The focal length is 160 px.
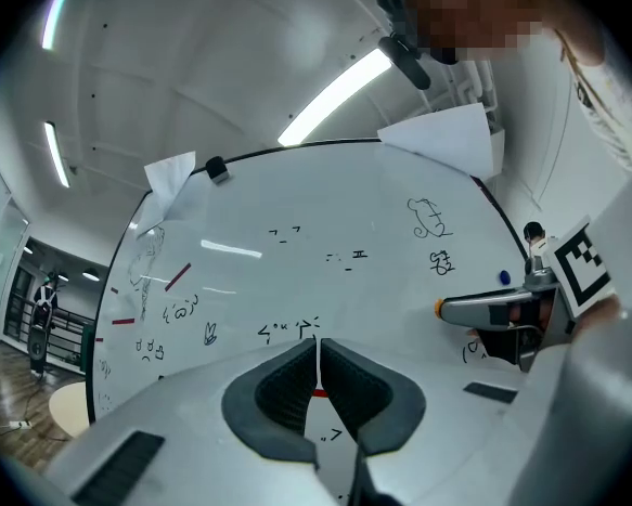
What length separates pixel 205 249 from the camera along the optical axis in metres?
0.30

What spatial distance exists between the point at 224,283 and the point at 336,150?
1.463ft

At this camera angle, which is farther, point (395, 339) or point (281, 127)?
point (281, 127)

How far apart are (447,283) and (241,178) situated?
0.53 m

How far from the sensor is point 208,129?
1.83 meters

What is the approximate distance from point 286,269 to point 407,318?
20.1 cm

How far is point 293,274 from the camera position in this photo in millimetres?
260

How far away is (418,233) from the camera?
277 mm

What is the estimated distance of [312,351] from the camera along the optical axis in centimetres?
9.2

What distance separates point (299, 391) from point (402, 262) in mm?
242

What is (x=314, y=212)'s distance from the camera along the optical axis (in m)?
0.32

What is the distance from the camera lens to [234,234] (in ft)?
1.03

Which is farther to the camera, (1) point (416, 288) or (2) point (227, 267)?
(2) point (227, 267)

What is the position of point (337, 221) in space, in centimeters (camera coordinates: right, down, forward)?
(4.1, -5.9, 30.4)

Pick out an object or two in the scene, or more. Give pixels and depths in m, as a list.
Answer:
- magnet [439, 307]: 0.171 m

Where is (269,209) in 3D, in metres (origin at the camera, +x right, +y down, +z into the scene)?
(-0.098, -0.093, 0.335)

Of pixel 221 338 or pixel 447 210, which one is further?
pixel 447 210

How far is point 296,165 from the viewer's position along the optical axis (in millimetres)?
407
